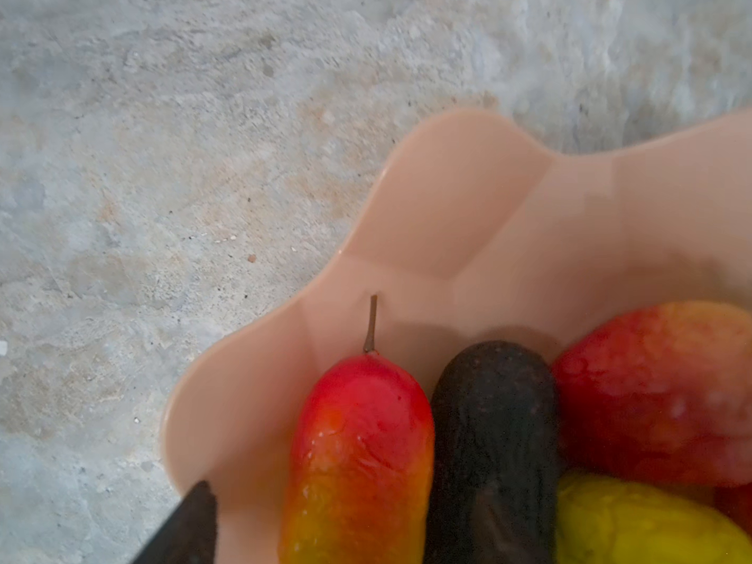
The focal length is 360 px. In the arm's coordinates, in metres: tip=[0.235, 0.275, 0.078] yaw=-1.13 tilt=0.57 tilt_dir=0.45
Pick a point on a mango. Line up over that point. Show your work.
Mango: pixel (356, 458)
Where the gripper would land: (357, 496)
Gap right in the image: about -0.001 m
Gap up in the image: about 0.009 m
Image right, in the arm's axes = (cos(yaw), sin(yaw)) = (cos(-1.13), sin(-1.13)) = (0.427, -0.904)
Image up, in the arm's axes = (-sin(yaw), cos(yaw)) = (0.904, 0.427)
Move = gap right * image right + gap up * image up = -0.001 * (0.427, -0.904) + 0.009 * (0.904, 0.427) = (0.008, 0.005) m
Goal = tip + move = (0.235, 0.275) + (0.008, 0.005) = (0.243, 0.280) m
Distance to move = sqrt(0.008^2 + 0.005^2) = 0.009 m
Lined up before the move (within 0.02 m)? 0.009 < 0.02, so yes
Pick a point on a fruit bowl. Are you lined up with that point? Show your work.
Fruit bowl: pixel (499, 210)
Where the gripper would land: (357, 496)
Gap right in the image: about 0.045 m
Gap up in the image: about 0.076 m
Image right, in the arm's axes = (cos(yaw), sin(yaw)) = (cos(-1.13), sin(-1.13)) = (0.427, -0.904)
Image up, in the arm's axes = (-sin(yaw), cos(yaw)) = (0.904, 0.427)
Move = gap right * image right + gap up * image up = 0.045 * (0.427, -0.904) + 0.076 * (0.904, 0.427) = (0.088, -0.008) m
Goal = tip + move = (0.235, 0.275) + (0.088, -0.008) = (0.323, 0.267) m
Distance to move = sqrt(0.088^2 + (-0.008)^2) = 0.088 m
Lined up (within 0.02 m)? 0.088 >= 0.02, so no
